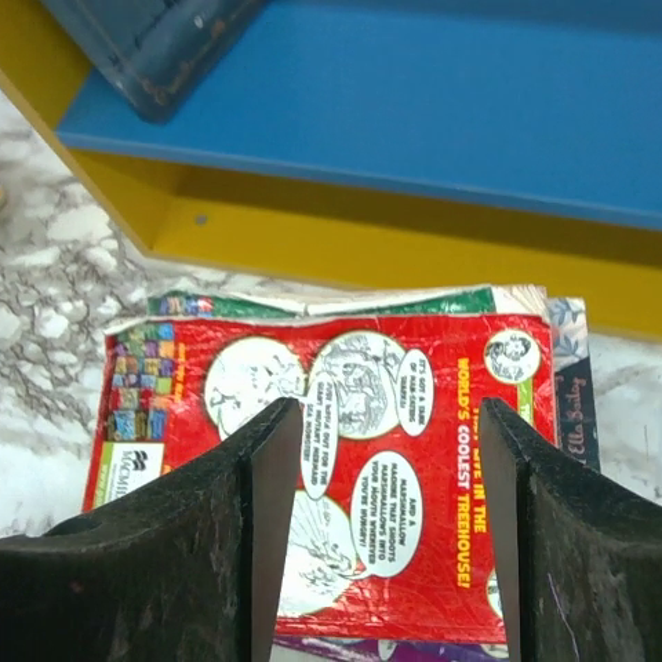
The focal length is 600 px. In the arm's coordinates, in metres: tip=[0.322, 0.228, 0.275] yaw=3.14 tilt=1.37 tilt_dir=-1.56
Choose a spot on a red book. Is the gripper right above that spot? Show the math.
Red book: pixel (390, 375)
Where the gripper would land: (418, 498)
Offset right in the image ~ -0.010 m
Offset up in the image ~ 0.049 m
Image right, in the arm's axes = (cos(yaw), sin(yaw)) = (cos(3.14), sin(3.14)) = (-1.000, 0.002)
Image up, in the arm's axes = (-sin(yaw), cos(yaw)) = (-0.002, -1.000)
Move = offset right * image right + offset up * image up = -0.010 * (-1.000, 0.002) + 0.049 * (-0.002, -1.000) = (0.010, -0.049) m
Goal = tip + move = (0.322, 0.228) + (0.010, -0.049) = (0.332, 0.179) m
Distance to move = sqrt(0.010**2 + (-0.049)**2) = 0.050 m
Lined up (within 0.02 m)? 0.050 >= 0.02, so no
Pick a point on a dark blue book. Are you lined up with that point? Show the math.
Dark blue book: pixel (155, 42)
Where the gripper would land: (418, 498)
Offset right in the image ~ -0.145 m
Offset up in the image ~ 0.258 m
Image right, in the arm's axes = (cos(yaw), sin(yaw)) = (cos(3.14), sin(3.14)) = (-1.000, 0.002)
Image up, in the arm's axes = (-sin(yaw), cos(yaw)) = (-0.002, -1.000)
Move = offset right * image right + offset up * image up = -0.145 * (-1.000, 0.002) + 0.258 * (-0.002, -1.000) = (0.144, -0.258) m
Goal = tip + move = (0.322, 0.228) + (0.144, -0.258) = (0.466, -0.030) m
Distance to move = sqrt(0.144**2 + (-0.258)**2) = 0.295 m
Lined up (within 0.02 m)? 0.295 >= 0.02, so no
